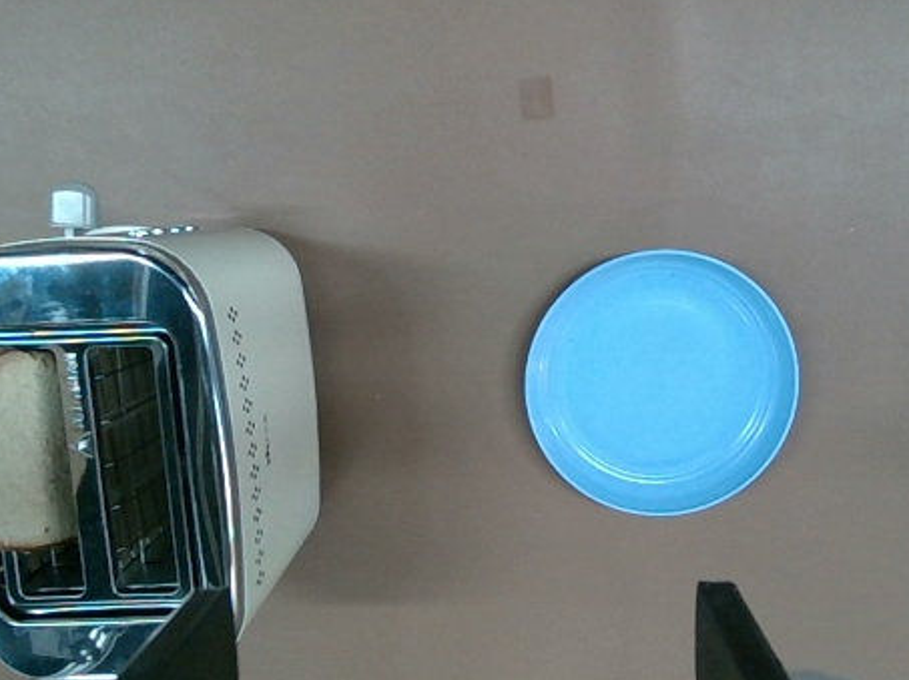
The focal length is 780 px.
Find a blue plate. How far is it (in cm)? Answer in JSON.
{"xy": [663, 362], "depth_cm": 57.8}
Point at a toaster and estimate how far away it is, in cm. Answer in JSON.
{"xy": [173, 325], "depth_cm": 40.2}
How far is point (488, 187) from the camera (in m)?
0.569
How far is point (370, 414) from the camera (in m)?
0.595
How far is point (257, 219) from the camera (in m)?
0.575
